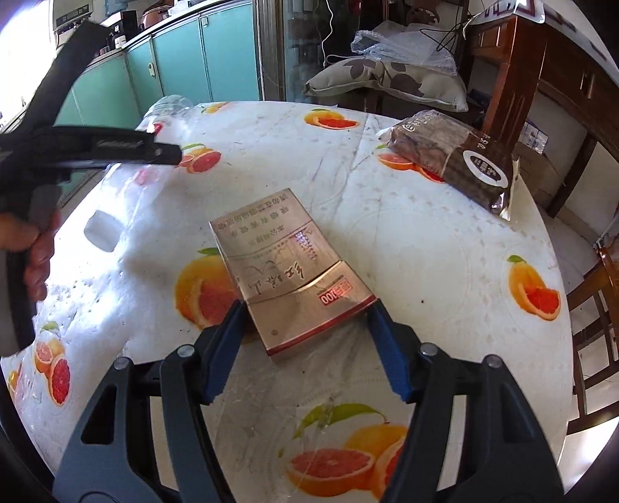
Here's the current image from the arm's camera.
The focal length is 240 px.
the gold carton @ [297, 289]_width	5.0cm
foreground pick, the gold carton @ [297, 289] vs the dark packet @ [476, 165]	the gold carton
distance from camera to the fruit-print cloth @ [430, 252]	14.8cm
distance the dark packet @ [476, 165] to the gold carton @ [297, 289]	19.2cm
